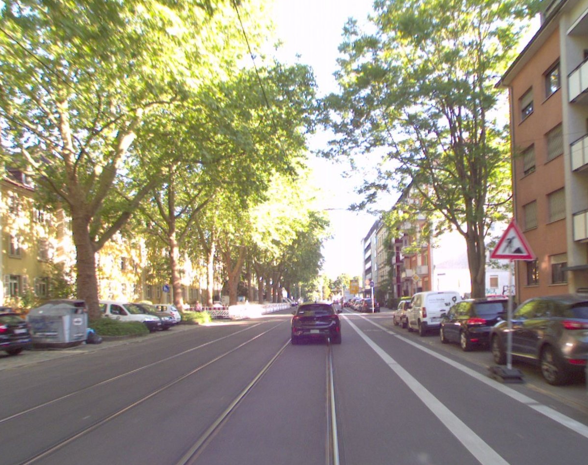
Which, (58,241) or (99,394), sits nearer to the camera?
(99,394)

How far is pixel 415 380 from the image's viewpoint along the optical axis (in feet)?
27.1

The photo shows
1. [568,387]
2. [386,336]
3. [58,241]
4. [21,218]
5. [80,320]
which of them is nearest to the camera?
[568,387]

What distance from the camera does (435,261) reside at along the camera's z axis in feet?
153

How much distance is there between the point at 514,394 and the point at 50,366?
11.4m

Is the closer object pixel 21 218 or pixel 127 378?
pixel 127 378

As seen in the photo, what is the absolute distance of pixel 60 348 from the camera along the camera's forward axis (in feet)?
55.2

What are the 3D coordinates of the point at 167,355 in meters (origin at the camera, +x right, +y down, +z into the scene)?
(-3.63, 3.57, 13.57)

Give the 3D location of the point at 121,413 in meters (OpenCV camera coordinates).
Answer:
(-2.42, 2.53, 6.51)

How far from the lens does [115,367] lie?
11536mm

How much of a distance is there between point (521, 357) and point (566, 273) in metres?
14.8

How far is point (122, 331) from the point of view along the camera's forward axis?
21203mm

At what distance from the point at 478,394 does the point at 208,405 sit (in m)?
4.19

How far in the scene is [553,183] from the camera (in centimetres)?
2184

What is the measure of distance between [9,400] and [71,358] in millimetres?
7064

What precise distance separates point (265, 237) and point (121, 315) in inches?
874

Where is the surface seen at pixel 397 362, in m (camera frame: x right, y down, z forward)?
(2.47, 3.02, 10.71)

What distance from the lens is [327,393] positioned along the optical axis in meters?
7.25

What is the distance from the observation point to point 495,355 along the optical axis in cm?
1037

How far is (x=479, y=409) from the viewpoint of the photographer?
604 centimetres

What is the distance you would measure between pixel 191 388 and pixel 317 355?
4.80 m

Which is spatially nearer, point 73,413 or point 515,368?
point 73,413

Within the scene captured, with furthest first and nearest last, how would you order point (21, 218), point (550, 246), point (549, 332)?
1. point (21, 218)
2. point (550, 246)
3. point (549, 332)
